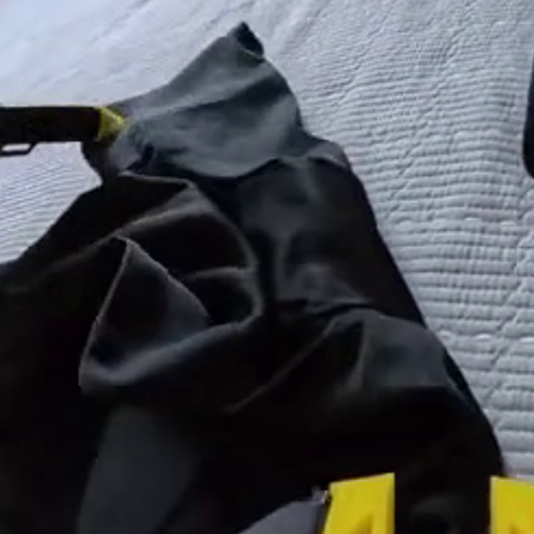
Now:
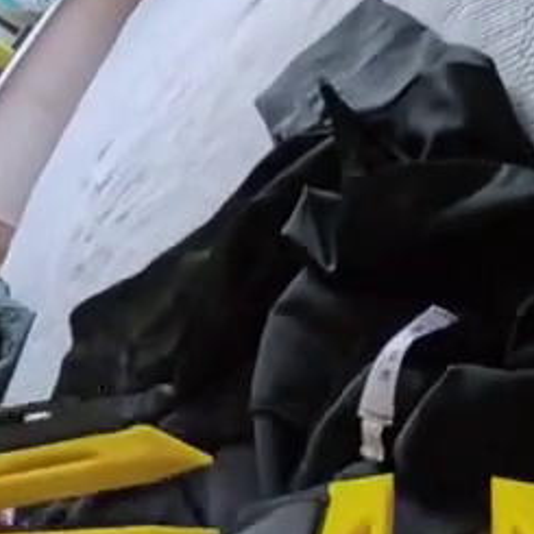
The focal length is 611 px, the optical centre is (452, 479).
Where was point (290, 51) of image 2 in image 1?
[164, 71]
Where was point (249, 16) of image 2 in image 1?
[137, 11]
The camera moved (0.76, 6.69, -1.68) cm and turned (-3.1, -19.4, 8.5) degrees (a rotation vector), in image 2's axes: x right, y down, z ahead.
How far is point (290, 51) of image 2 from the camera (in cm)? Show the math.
Match in image 1: (164, 71)
Lens distortion: too large to triangulate
Depth ≈ 54.2 cm
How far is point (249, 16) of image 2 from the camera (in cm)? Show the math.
Match in image 1: (137, 11)
Lens distortion: too large to triangulate
Depth ≈ 70.1 cm
